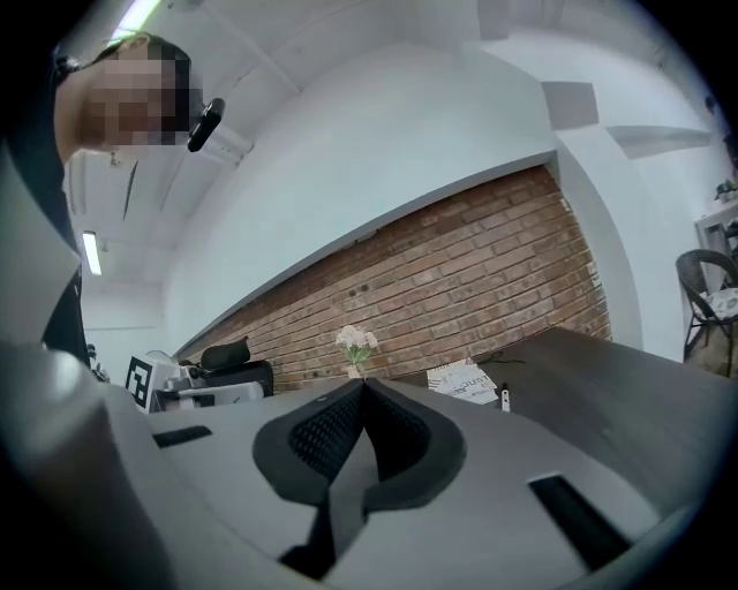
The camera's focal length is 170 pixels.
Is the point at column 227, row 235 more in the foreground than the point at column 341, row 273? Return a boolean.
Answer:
False
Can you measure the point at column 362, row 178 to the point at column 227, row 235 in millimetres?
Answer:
1202 millimetres.
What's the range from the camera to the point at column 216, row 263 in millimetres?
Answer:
1220 millimetres.
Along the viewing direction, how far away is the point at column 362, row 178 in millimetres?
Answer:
698 millimetres.
